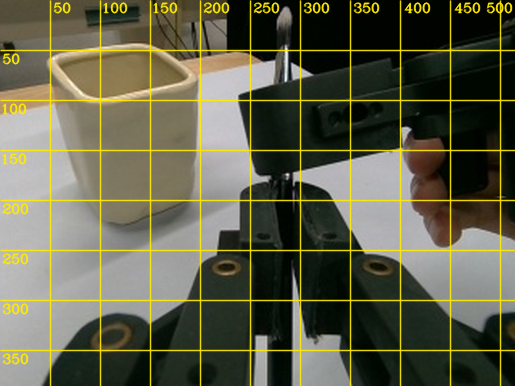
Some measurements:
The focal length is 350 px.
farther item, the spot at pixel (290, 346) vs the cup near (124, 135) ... The cup near (124, 135).
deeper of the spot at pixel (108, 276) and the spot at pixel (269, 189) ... The spot at pixel (108, 276).
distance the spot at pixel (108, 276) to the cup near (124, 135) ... 9.6 centimetres.
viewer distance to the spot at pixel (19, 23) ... 118.5 centimetres.
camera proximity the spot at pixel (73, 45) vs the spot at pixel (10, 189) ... The spot at pixel (10, 189).
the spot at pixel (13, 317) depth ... 20.2 centimetres.
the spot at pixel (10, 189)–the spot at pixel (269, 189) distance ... 27.7 centimetres.
